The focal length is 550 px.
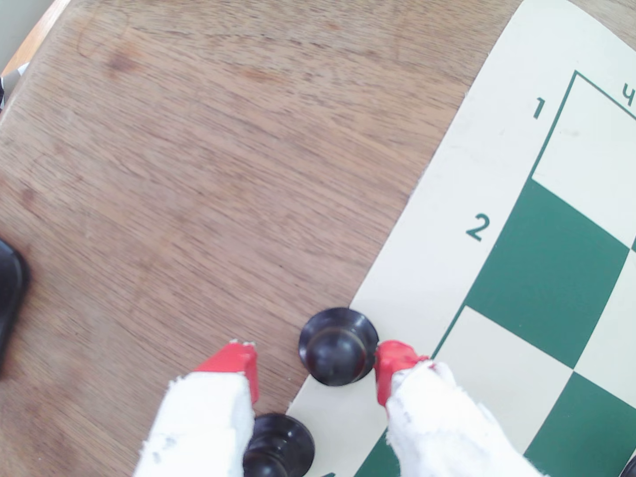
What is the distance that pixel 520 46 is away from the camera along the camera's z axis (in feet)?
0.436

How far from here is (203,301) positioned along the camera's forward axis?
131 mm

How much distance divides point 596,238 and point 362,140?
0.068 m

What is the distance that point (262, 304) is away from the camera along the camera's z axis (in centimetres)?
13.1

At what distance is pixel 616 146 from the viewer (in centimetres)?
13.0

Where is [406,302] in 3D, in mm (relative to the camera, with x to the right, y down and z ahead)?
(21, 15, 129)

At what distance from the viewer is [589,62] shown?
0.433ft

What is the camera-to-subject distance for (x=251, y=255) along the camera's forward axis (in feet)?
0.432

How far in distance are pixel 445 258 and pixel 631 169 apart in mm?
63

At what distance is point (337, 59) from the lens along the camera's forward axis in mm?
134

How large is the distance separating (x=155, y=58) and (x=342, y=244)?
7.2 cm

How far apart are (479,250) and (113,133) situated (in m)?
0.100

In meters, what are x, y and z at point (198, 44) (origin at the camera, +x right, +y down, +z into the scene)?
(-0.032, -0.053, 0.136)

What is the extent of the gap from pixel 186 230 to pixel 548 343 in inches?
3.78

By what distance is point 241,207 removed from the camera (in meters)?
0.132

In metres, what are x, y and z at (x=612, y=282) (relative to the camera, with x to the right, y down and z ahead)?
(0.079, 0.012, 0.127)

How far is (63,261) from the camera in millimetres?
133

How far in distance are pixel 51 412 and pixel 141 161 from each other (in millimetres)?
76
